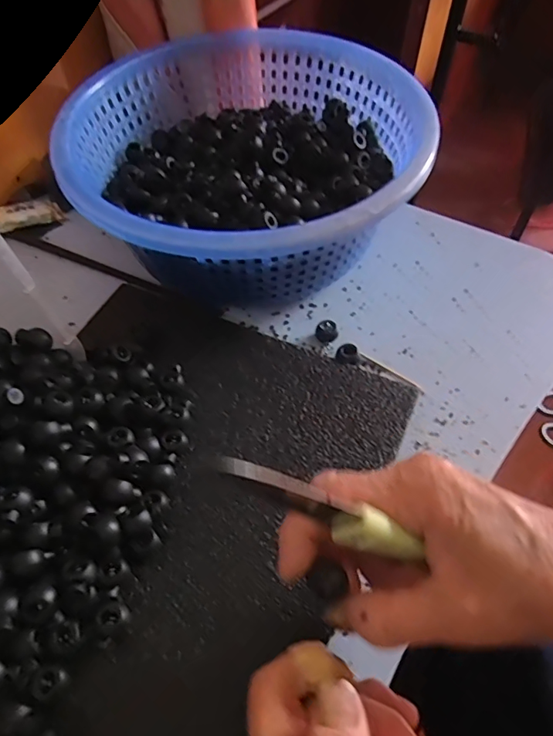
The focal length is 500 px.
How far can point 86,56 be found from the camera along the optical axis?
62.7 centimetres

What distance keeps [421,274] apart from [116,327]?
0.828 ft

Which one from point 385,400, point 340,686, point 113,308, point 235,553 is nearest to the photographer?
point 340,686

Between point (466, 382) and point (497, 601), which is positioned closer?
point (497, 601)

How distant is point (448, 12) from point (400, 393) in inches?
52.21

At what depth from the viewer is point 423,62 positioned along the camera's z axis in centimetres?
139.0

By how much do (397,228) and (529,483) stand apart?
0.40 metres

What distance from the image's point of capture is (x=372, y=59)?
0.41 meters

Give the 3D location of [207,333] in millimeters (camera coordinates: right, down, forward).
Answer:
(-52, -26, 371)

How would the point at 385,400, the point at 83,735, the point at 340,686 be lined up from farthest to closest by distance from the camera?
1. the point at 385,400
2. the point at 83,735
3. the point at 340,686

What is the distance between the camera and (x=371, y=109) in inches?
16.82

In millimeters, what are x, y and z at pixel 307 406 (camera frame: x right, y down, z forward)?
(21, 26, 333)

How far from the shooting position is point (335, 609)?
0.21m

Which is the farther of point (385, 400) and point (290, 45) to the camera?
point (290, 45)

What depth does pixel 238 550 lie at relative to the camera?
28.0 centimetres

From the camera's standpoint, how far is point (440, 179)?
161.7 cm

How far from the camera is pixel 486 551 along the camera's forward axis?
186mm

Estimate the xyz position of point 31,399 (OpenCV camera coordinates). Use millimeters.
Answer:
(-143, 18, 288)

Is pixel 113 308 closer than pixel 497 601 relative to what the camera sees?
No

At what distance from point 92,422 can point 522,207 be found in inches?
69.38

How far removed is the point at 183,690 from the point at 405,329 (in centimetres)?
27.7

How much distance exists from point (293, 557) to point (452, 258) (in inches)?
12.49

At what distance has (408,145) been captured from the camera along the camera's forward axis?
0.38 metres
